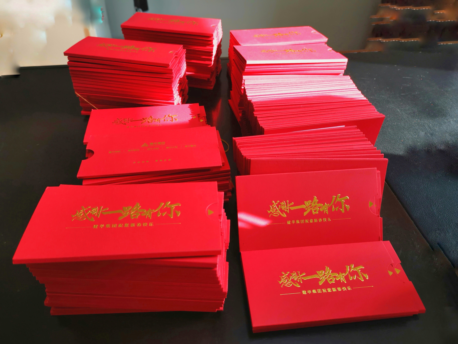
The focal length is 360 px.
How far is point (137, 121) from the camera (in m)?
0.562
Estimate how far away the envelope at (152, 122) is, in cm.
56.5
